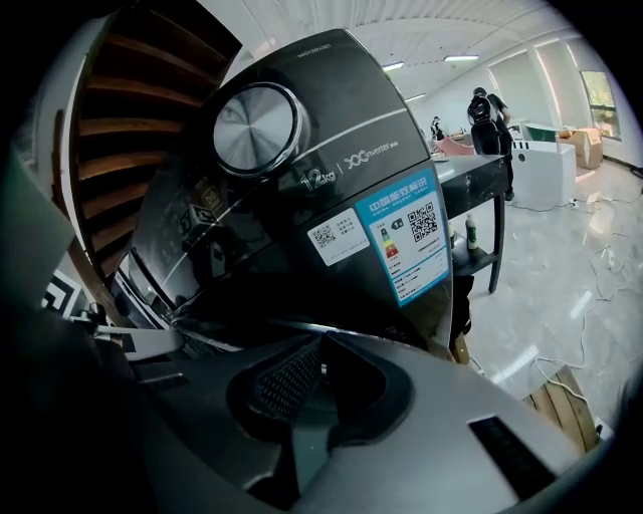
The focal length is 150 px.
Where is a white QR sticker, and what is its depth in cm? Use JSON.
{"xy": [338, 239], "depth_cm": 11.5}
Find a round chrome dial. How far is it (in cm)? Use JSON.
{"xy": [255, 129], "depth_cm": 7.0}
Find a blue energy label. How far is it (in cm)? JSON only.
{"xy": [407, 245], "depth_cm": 11.6}
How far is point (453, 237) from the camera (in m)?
0.842
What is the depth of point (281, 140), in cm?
7.3
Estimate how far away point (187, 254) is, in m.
0.128
